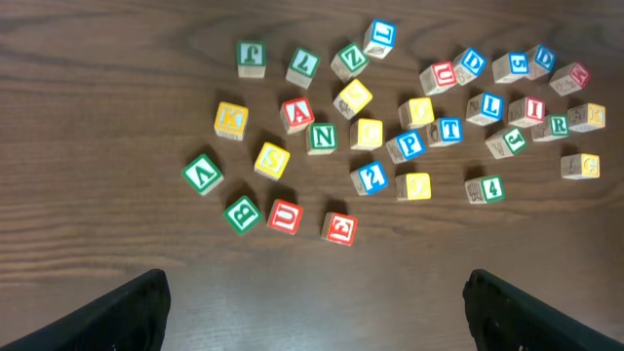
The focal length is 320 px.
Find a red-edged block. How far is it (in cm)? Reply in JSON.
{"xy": [287, 213], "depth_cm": 33.4}
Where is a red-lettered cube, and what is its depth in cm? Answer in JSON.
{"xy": [341, 223], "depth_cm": 34.5}
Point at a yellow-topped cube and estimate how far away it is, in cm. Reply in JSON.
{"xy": [354, 97], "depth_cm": 36.5}
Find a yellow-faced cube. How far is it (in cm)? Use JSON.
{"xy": [274, 156], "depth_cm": 33.8}
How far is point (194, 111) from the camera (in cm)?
35.6
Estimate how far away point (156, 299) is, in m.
0.088
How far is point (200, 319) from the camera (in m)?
0.332
